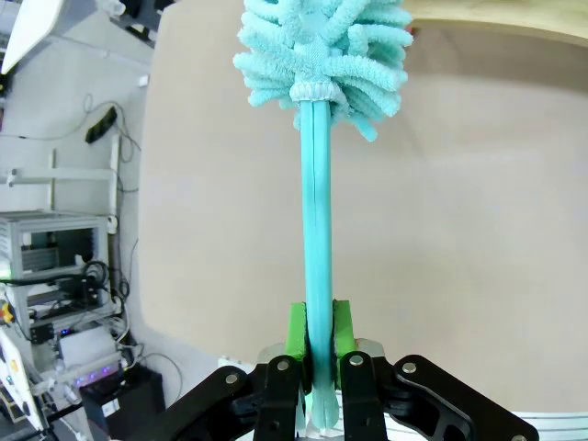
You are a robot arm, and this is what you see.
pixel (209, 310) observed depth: 49.1 cm.
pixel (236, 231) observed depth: 45.9 cm.
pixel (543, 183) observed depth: 30.2 cm.
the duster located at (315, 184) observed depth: 11.2 cm.
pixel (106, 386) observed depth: 152.4 cm.
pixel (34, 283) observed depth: 120.1 cm.
